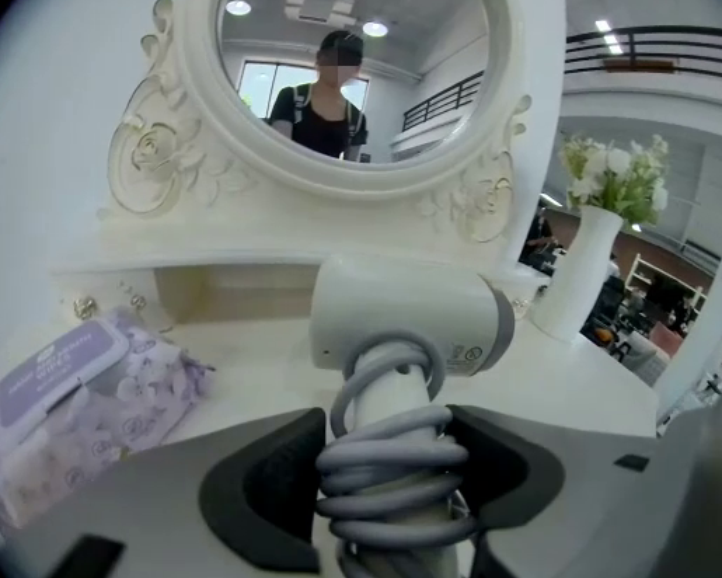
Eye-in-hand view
Is the surface at (208, 197) in front of the surface at (425, 449), as seen from the camera? Reply YES or NO.
=> NO
Measure the corded handle at (390, 455) to the barrel at (410, 313), straight line. (in millimeters) Roughly is fine. Use a full sentence.
=> The direct distance between the corded handle at (390, 455) and the barrel at (410, 313) works out to 57 millimetres.
which of the corded handle at (390, 455) and the surface at (557, 302) does the camera see from farther away
Use a full sentence.
=> For the corded handle at (390, 455) versus the surface at (557, 302), the deeper object is the surface at (557, 302).
